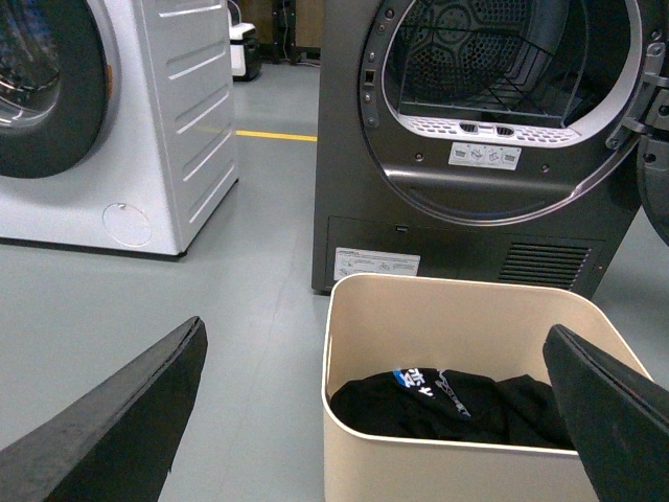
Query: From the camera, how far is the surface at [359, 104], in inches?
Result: About 27.2in.
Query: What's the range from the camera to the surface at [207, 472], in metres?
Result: 0.564m from the camera.
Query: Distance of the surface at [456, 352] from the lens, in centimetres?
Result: Looks like 65.5cm.
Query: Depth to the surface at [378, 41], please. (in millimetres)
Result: That's 640mm.
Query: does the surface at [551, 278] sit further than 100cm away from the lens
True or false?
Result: False.
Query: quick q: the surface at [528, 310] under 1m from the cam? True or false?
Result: True.
